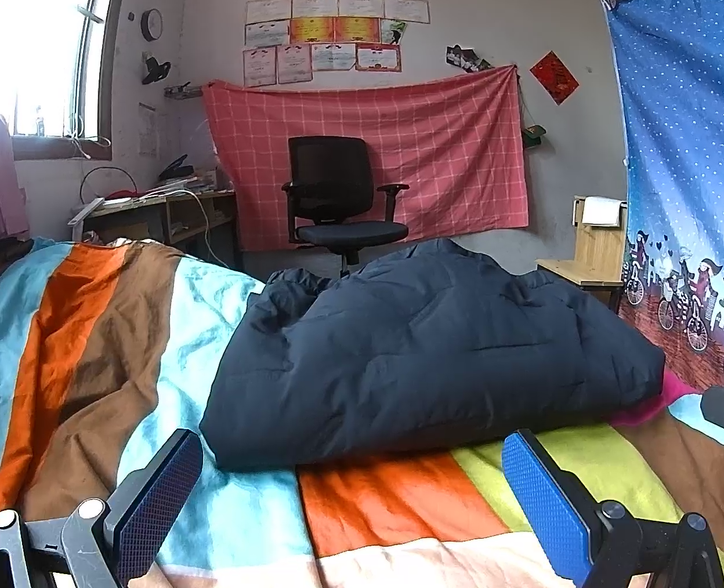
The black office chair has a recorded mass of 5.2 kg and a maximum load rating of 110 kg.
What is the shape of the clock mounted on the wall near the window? It is round.
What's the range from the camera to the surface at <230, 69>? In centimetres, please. 173.9
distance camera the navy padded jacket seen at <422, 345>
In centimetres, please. 31.4
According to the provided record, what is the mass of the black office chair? The recorded mass of the black office chair is 5.2 kg.
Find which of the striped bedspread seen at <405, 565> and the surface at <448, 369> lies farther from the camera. surface at <448, 369>
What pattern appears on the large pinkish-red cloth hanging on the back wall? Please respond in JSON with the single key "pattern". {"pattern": "grid of thin pale lines"}
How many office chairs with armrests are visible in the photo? One office chair.
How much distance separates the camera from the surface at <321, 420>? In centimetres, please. 28.3
